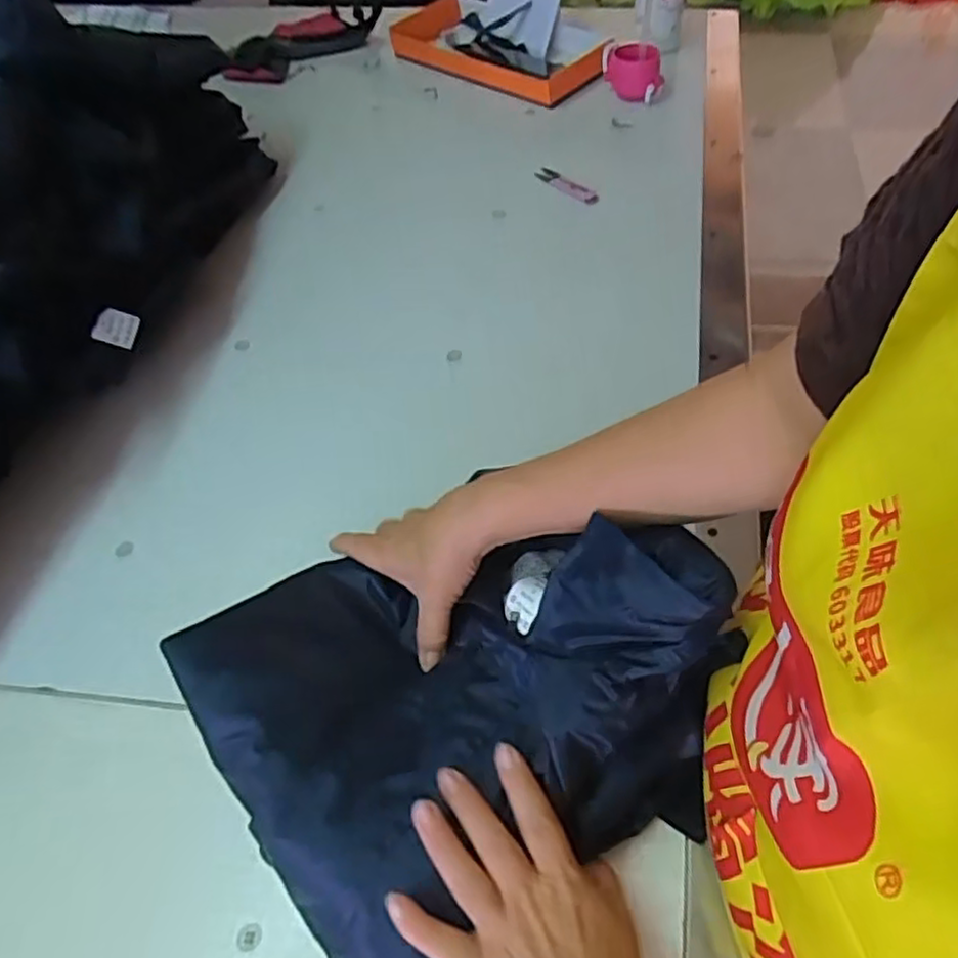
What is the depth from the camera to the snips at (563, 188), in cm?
86.0
